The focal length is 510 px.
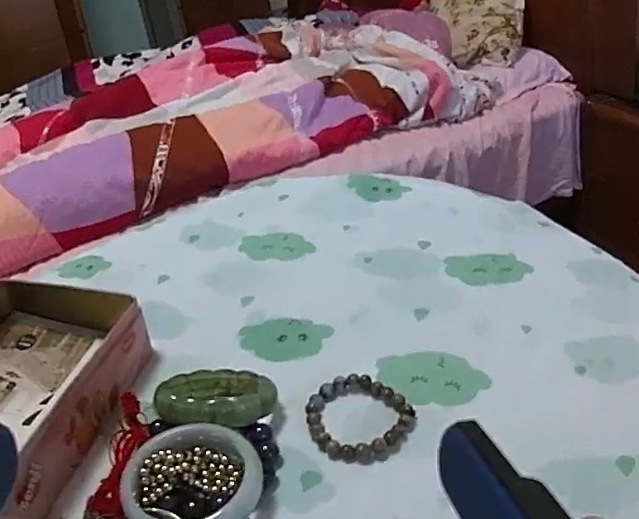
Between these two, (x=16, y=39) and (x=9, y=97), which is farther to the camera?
(x=16, y=39)

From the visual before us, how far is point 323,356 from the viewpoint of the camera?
33.1 centimetres

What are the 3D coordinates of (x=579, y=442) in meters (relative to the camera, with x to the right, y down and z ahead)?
(0.149, 0.097, 0.243)

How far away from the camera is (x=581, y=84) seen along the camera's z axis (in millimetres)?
1365

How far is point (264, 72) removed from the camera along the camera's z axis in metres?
1.227

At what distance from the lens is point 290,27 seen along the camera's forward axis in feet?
5.500

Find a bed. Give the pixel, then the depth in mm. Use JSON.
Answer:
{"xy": [198, 130], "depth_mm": 975}

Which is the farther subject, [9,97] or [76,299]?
[9,97]

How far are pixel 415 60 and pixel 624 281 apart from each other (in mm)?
1041

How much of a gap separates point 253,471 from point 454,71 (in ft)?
3.988

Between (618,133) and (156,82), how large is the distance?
1.252m

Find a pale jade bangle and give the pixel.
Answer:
(195, 487)

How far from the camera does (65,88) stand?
5.765ft

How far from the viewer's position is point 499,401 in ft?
0.913

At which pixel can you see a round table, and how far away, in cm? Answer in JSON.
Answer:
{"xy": [529, 346], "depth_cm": 31.1}

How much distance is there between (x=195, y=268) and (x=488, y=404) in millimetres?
273

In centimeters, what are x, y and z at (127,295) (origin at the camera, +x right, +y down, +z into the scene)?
(-12.6, 2.4, 31.5)

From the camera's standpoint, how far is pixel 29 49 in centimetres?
263.4

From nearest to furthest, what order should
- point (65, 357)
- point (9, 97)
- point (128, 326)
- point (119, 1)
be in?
point (128, 326) < point (65, 357) < point (9, 97) < point (119, 1)

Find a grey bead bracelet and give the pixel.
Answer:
(359, 418)

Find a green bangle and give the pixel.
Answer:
[216, 393]

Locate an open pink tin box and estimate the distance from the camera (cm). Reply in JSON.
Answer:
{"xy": [40, 379], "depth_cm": 30.9}

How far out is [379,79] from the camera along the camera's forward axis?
1.216 metres
